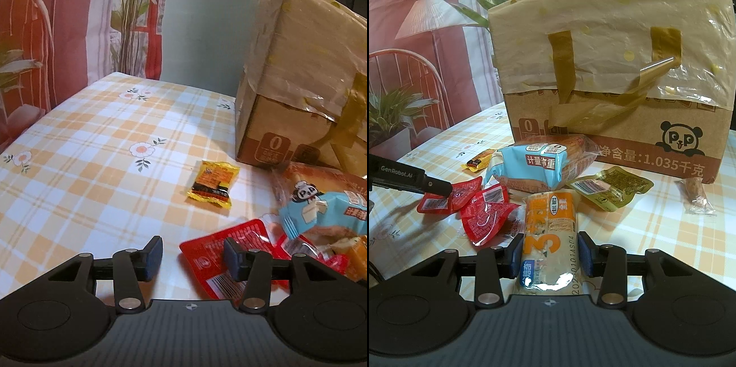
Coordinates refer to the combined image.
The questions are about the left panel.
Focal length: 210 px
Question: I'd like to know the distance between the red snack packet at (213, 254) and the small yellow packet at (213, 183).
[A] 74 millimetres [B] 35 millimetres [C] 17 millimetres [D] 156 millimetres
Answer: [A]

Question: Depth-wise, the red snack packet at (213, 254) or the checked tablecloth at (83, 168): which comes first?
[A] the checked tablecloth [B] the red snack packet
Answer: [B]

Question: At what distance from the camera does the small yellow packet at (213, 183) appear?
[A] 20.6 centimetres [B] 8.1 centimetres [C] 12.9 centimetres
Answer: [A]

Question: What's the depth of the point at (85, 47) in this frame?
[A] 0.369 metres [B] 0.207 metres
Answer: [A]

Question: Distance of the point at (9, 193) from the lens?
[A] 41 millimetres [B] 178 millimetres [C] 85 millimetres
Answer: [B]

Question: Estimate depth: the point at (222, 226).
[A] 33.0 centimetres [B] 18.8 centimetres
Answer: [B]

